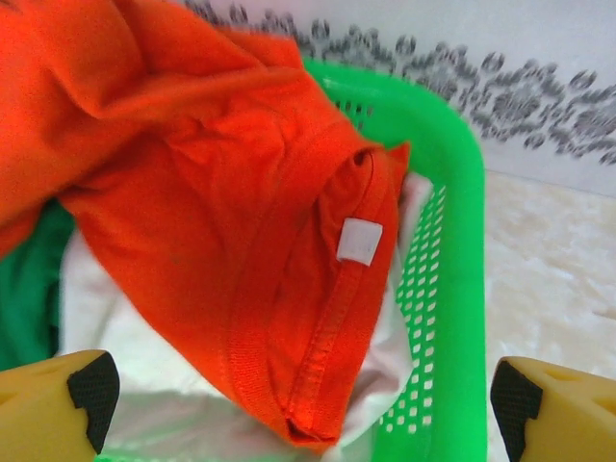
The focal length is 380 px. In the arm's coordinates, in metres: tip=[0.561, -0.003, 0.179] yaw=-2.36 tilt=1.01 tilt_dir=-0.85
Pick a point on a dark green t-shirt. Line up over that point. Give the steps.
Dark green t-shirt: at (29, 290)
Going straight down, the gripper lands at: (287, 415)
Gap right in the picture ≈ -0.113 m
Gap up in the picture ≈ 0.043 m
Picture right, in the arm's axes = (cos(yaw), sin(yaw)) = (cos(-2.36), sin(-2.36)) = (-0.710, -0.704)
Picture up, in the arm's axes = (-sin(yaw), cos(yaw)) = (0.704, -0.710)
Move = gap right × picture right + gap up × picture up = -0.113 × (-0.710, -0.704) + 0.043 × (0.704, -0.710) = (0.111, 0.049) m
Target = tip + move = (0.561, -0.003) + (0.111, 0.049) = (0.672, 0.046) m
Distance to move = √(0.111² + 0.049²) = 0.121 m
Lined up already (within 0.02 m)? 0.121 ≥ 0.02, so no
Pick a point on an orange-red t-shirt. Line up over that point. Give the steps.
Orange-red t-shirt: at (193, 192)
Going straight down, the gripper lands at: (287, 415)
Gap right in the picture ≈ -0.051 m
Gap up in the picture ≈ 0.097 m
Picture right, in the arm's axes = (cos(yaw), sin(yaw)) = (cos(-2.36), sin(-2.36)) = (-0.710, -0.704)
Picture up, in the arm's axes = (-sin(yaw), cos(yaw)) = (0.704, -0.710)
Move = gap right × picture right + gap up × picture up = -0.051 × (-0.710, -0.704) + 0.097 × (0.704, -0.710) = (0.104, -0.033) m
Target = tip + move = (0.561, -0.003) + (0.104, -0.033) = (0.665, -0.036) m
Distance to move = √(0.104² + (-0.033)²) = 0.109 m
Lined up already (within 0.02 m)? 0.109 ≥ 0.02, so no
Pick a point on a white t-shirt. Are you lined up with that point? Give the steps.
White t-shirt: at (145, 376)
Going straight down, the gripper lands at: (287, 415)
Gap right in the picture ≈ -0.063 m
Gap up in the picture ≈ 0.013 m
Picture right, in the arm's axes = (cos(yaw), sin(yaw)) = (cos(-2.36), sin(-2.36)) = (-0.710, -0.704)
Picture up, in the arm's axes = (-sin(yaw), cos(yaw)) = (0.704, -0.710)
Move = gap right × picture right + gap up × picture up = -0.063 × (-0.710, -0.704) + 0.013 × (0.704, -0.710) = (0.054, 0.035) m
Target = tip + move = (0.561, -0.003) + (0.054, 0.035) = (0.615, 0.032) m
Distance to move = √(0.054² + 0.035²) = 0.064 m
Lined up (within 0.02 m)? 0.064 ≥ 0.02, so no
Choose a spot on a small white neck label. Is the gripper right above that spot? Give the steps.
Small white neck label: at (361, 240)
Going straight down, the gripper lands at: (287, 415)
Gap right in the picture ≈ 0.036 m
Gap up in the picture ≈ 0.084 m
Picture right, in the arm's axes = (cos(yaw), sin(yaw)) = (cos(-2.36), sin(-2.36)) = (-0.710, -0.704)
Picture up, in the arm's axes = (-sin(yaw), cos(yaw)) = (0.704, -0.710)
Move = gap right × picture right + gap up × picture up = 0.036 × (-0.710, -0.704) + 0.084 × (0.704, -0.710) = (0.034, -0.085) m
Target = tip + move = (0.561, -0.003) + (0.034, -0.085) = (0.595, -0.088) m
Distance to move = √(0.034² + (-0.085)²) = 0.092 m
Lined up (within 0.02 m)? 0.092 ≥ 0.02, so no
